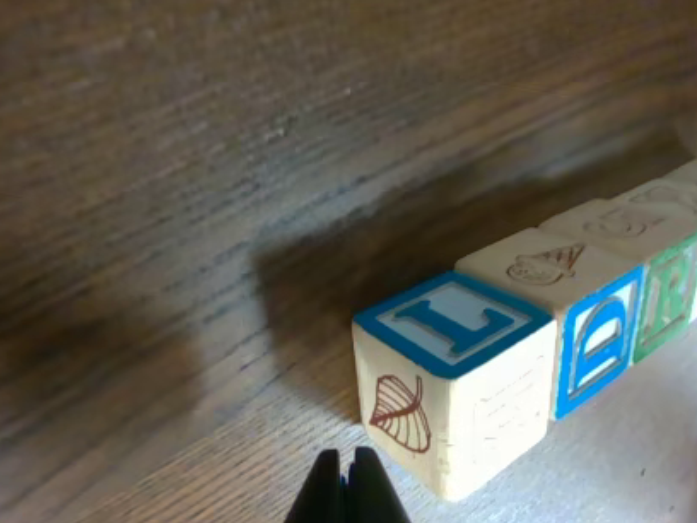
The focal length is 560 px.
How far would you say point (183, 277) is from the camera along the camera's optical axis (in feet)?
0.302

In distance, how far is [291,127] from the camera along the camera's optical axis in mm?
96

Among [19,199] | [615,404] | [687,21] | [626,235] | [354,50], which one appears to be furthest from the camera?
[615,404]

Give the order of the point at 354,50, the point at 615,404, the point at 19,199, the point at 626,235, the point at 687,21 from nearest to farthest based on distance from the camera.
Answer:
1. the point at 19,199
2. the point at 354,50
3. the point at 626,235
4. the point at 687,21
5. the point at 615,404

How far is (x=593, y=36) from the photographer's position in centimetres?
13.7

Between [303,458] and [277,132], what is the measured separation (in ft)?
0.231

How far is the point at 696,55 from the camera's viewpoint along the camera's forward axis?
6.64 inches

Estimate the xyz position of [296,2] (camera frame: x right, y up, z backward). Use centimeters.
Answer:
(-0.8, 4.1, -9.0)

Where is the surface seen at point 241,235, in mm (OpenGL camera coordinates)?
(-18, 4, -96)

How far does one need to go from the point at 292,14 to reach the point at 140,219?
41mm

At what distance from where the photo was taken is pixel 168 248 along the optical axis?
0.089 meters

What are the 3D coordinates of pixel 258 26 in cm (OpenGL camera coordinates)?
(-1.4, 3.6, -8.7)

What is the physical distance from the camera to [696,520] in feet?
1.170

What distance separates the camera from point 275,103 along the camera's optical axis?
0.304 ft

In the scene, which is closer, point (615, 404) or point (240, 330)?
point (240, 330)

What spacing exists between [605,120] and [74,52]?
13.2 cm

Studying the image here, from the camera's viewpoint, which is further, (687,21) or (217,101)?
(687,21)

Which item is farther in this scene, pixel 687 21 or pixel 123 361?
pixel 687 21

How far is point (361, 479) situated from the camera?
7.7 centimetres

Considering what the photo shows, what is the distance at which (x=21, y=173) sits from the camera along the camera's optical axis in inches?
2.91

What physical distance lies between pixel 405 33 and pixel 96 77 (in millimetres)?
56

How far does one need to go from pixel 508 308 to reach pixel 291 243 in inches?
1.79

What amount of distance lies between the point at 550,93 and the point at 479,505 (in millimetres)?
125
